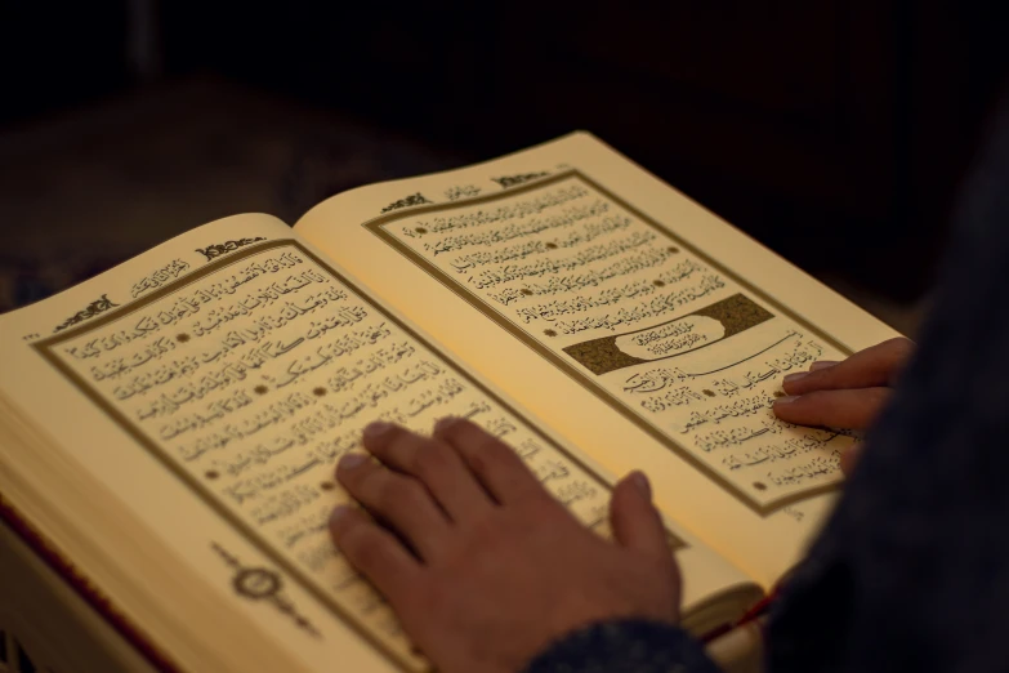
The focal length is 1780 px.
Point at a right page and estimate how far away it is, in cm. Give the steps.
Pixel: (621, 325)
Edge pixels: (374, 186), (838, 469)
Apparent size = √((838 - 374)² + (469 - 186)²) = 543 px
Physical size ≈ 22.0 cm
Depth = focal length × physical size / apparent size = 1780 × 22.0 / 543 = 72.1 cm
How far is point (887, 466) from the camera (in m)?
0.47
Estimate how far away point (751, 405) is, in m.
0.69
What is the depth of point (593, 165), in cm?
82.6
